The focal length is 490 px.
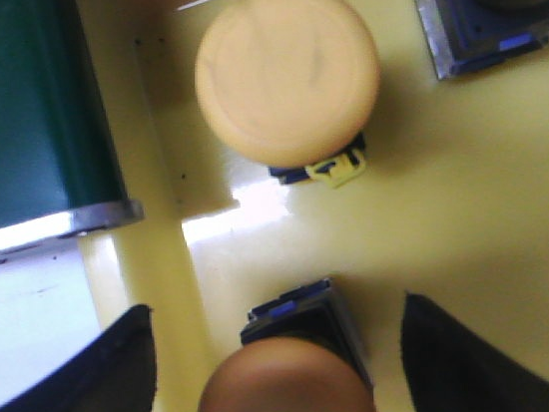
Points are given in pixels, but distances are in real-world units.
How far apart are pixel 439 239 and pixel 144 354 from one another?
11.0cm

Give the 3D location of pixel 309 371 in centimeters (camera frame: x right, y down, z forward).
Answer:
(0.7, 3.5, 10.4)

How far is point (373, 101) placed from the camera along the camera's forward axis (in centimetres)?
10.5

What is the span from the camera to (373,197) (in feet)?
0.57

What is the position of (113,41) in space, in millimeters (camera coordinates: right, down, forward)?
(-52, -53, 159)

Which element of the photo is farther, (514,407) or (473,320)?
(473,320)

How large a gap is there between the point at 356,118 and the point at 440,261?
86 mm

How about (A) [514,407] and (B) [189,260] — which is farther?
(B) [189,260]

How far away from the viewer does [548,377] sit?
166 mm

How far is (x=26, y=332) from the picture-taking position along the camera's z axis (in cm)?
19.7

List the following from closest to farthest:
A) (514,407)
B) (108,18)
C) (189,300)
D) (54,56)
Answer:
1. (514,407)
2. (54,56)
3. (108,18)
4. (189,300)

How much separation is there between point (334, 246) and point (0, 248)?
0.10 m

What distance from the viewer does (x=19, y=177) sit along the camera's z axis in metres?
0.12

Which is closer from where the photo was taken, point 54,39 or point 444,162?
point 54,39

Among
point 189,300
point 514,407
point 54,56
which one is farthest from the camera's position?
point 189,300

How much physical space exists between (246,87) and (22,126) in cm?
5.6

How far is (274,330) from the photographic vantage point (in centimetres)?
14.3

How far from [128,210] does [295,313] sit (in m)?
0.06

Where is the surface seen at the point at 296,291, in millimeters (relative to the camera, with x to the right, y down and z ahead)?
(8, 31, 175)

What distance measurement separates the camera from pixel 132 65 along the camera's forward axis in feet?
0.58

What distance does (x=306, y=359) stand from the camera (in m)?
0.10

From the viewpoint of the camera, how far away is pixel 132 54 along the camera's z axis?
178 millimetres

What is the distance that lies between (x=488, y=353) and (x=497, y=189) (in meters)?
0.10
